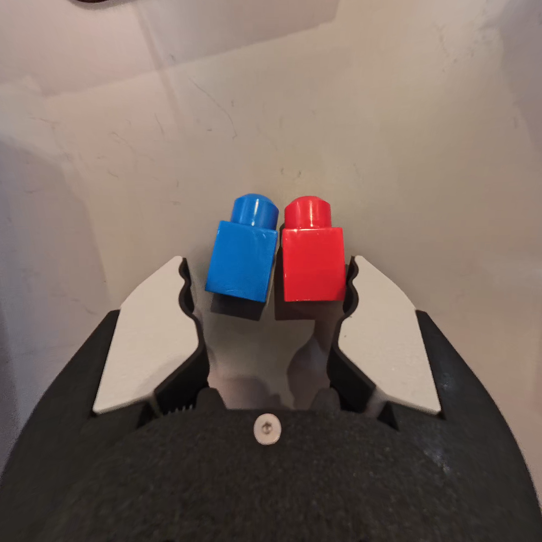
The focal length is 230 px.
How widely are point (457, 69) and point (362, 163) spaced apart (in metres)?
0.10

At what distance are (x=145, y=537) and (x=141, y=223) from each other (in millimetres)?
151

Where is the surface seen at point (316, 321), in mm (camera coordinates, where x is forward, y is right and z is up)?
(143, 28, -32)

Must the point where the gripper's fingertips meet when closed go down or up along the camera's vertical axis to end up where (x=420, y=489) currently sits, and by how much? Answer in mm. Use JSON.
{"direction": "down", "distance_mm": 49}

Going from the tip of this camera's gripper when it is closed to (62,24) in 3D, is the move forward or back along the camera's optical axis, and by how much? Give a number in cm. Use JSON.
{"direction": "forward", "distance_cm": 2.3}

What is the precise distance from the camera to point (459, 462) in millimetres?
47

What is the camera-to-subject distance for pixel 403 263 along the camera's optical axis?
14.7 centimetres

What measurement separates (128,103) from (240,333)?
177mm

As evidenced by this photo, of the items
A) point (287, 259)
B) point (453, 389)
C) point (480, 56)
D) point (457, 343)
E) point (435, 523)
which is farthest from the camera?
point (480, 56)

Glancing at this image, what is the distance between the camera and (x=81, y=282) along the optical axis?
146 mm

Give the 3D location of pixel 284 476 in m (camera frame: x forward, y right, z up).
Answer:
(0.042, 0.003, -0.038)

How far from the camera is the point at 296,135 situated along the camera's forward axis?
15.6 centimetres

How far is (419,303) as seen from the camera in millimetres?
144

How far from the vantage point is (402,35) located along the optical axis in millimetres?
164

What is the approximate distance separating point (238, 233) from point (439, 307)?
0.435 ft

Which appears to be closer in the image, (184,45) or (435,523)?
(435,523)

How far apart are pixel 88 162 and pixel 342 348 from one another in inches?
7.70

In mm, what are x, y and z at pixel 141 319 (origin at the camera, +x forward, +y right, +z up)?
(81, -46, -17)

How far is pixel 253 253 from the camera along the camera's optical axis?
117 mm

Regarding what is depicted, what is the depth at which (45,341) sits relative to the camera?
142 mm

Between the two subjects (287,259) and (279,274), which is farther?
(279,274)

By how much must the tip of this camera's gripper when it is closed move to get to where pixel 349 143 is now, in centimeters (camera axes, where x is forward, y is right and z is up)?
(1.2, 5.5, 7.8)

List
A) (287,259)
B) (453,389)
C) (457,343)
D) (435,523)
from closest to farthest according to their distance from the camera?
1. (435,523)
2. (453,389)
3. (287,259)
4. (457,343)

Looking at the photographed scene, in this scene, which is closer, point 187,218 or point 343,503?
point 343,503

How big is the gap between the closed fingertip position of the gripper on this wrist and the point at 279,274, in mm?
14

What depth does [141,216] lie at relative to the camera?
15.1 centimetres

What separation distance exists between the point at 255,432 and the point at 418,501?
31mm
